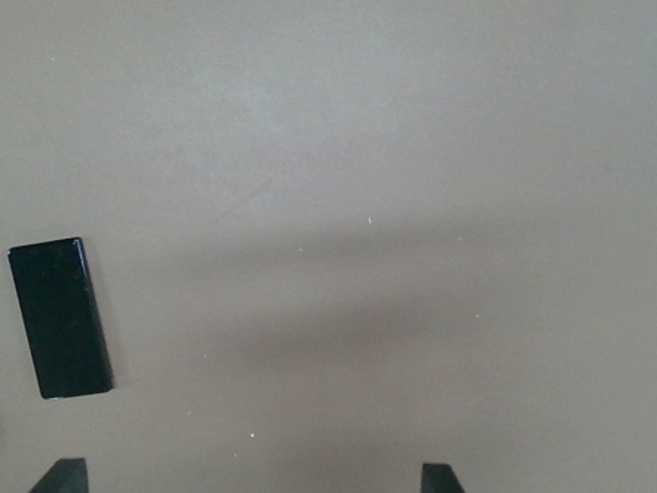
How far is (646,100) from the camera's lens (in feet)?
1.799

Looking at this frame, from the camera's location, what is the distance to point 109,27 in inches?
20.17

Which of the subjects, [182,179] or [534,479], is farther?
[534,479]

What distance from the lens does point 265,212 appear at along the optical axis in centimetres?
54.3

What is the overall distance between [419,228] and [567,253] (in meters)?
0.148

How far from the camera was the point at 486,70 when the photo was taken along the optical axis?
53.6 cm

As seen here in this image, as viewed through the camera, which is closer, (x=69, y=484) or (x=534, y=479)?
(x=69, y=484)

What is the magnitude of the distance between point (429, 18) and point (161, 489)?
1.763 feet

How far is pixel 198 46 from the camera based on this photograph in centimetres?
51.9

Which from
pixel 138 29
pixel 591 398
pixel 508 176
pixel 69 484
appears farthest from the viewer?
pixel 591 398

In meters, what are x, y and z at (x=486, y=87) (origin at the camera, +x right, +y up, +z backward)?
(0.146, 0.147, -0.538)

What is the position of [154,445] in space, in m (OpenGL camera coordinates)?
(-0.181, -0.207, -0.570)

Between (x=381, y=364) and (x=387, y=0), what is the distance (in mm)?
345

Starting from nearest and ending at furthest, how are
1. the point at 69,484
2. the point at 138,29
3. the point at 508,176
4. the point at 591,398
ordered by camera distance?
1. the point at 69,484
2. the point at 138,29
3. the point at 508,176
4. the point at 591,398

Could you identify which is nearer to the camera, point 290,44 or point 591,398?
point 290,44

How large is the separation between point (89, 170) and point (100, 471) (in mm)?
312

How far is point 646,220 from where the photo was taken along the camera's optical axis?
564mm

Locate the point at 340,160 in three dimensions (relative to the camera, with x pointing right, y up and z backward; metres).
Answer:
(0.010, 0.081, -0.540)

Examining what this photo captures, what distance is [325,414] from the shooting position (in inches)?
22.64

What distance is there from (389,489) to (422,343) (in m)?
0.163

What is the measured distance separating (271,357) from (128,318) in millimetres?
148

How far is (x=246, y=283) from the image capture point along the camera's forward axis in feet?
1.809

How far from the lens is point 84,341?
547 millimetres
